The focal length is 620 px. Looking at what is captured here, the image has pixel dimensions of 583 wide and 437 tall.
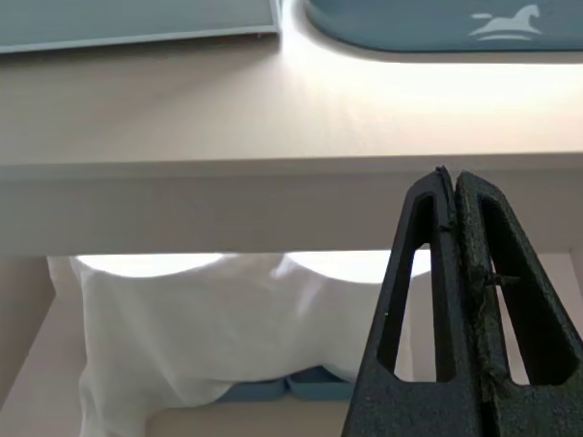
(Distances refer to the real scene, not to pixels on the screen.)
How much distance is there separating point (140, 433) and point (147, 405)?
3.5cm

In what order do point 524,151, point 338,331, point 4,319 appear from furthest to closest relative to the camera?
1. point 4,319
2. point 338,331
3. point 524,151

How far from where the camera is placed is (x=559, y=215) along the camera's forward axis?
432mm

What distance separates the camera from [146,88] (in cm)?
50.1

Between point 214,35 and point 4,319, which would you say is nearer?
point 214,35

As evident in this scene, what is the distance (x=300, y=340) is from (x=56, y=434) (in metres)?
0.364

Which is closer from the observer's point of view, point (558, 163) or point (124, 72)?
point (558, 163)

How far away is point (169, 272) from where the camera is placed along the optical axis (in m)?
0.708

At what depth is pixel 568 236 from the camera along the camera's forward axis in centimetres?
44.7

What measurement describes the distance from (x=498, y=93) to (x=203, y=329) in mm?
449

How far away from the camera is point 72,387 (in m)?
0.908

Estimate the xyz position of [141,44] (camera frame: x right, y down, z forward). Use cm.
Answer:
(-12.1, -14.4, 55.3)

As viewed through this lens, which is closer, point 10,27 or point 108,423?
point 10,27

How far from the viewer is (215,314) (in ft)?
2.413

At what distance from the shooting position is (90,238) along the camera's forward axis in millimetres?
499

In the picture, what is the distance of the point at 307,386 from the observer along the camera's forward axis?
81.7 cm

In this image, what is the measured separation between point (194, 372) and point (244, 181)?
0.419 meters

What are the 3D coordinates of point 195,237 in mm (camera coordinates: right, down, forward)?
(-69, 15, 488)

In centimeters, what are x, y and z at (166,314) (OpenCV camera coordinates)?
(-13.6, 10.9, 74.1)

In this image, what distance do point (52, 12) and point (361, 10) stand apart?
0.769 feet

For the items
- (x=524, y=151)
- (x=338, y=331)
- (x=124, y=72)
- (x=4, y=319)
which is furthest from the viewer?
(x=4, y=319)

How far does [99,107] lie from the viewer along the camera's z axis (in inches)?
19.28

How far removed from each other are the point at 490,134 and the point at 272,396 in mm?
535
